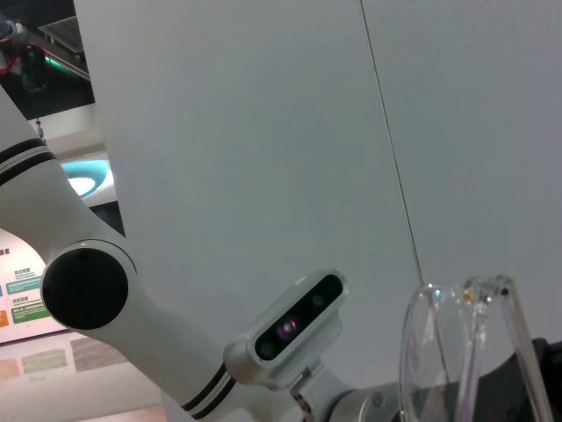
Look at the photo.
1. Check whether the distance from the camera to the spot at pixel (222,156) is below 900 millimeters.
Yes.
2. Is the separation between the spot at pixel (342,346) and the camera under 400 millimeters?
No.
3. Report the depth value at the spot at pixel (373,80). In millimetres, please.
Roughly 685 millimeters.
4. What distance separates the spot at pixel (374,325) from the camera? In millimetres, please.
Roughly 697 millimeters.
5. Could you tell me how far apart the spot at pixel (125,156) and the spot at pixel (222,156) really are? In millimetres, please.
Roughly 142 millimeters.
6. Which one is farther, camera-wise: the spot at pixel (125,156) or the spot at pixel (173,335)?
The spot at pixel (125,156).
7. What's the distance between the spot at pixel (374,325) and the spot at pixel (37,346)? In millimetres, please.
Roughly 6405 millimeters.
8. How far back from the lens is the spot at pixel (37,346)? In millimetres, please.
Roughly 6188 millimeters.
